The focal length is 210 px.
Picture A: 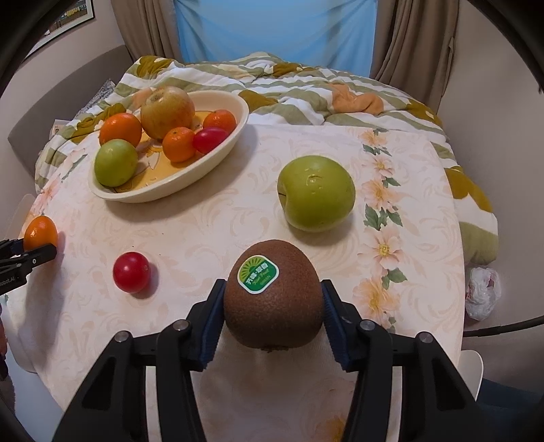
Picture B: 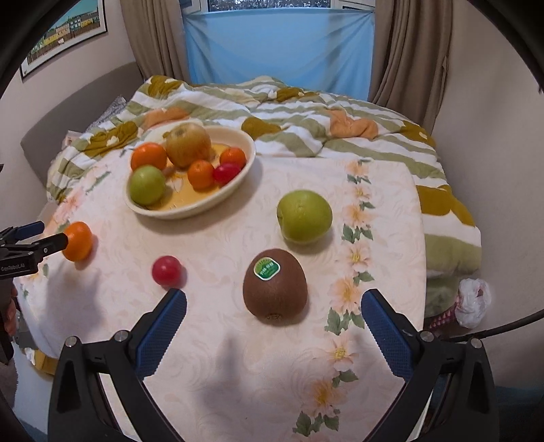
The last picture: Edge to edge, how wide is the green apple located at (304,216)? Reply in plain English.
The width across the green apple located at (304,216) works out to 2.1 inches.

